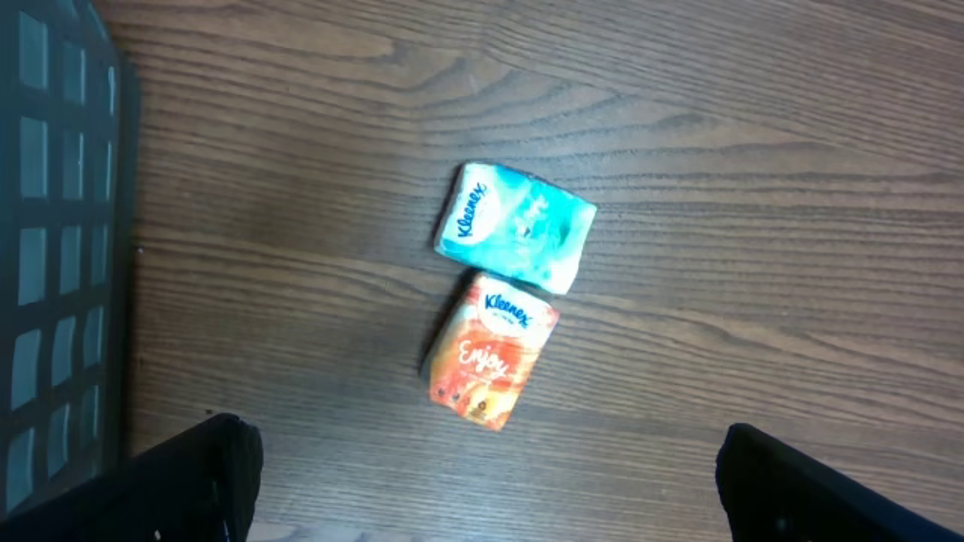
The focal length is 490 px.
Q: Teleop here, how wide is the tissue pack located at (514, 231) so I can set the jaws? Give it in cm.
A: 7.4 cm
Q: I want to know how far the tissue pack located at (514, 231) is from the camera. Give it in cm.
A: 25.7 cm
